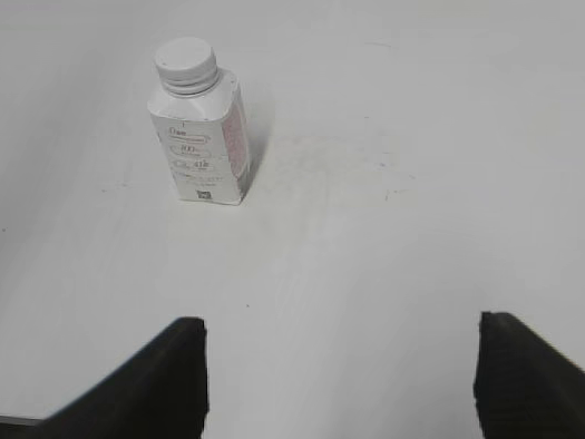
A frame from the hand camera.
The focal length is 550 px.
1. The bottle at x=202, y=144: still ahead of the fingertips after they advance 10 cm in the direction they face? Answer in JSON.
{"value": true}
